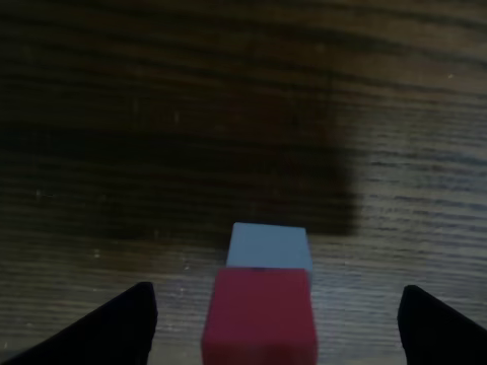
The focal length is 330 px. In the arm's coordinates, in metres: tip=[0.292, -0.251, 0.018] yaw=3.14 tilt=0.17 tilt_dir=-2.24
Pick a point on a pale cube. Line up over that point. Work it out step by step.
Pale cube: at (271, 246)
Where the gripper would land: (270, 253)
Gap right in the image ~ 0.000 m
Gap up in the image ~ 0.011 m
Image right, in the arm's axes = (cos(yaw), sin(yaw)) = (cos(3.14), sin(3.14)) = (-1.000, 0.002)
Image up, in the arm's axes = (-sin(yaw), cos(yaw)) = (-0.002, -1.000)
Move = gap right * image right + gap up * image up = 0.000 * (-1.000, 0.002) + 0.011 * (-0.002, -1.000) = (0.000, -0.011) m
New position = tip + move = (0.292, -0.251) + (0.000, -0.011) = (0.292, -0.262) m
Distance to move = sqrt(0.000**2 + (-0.011)**2) = 0.011 m
Lined up before moving (within 0.02 m)? 0.011 < 0.02, so yes
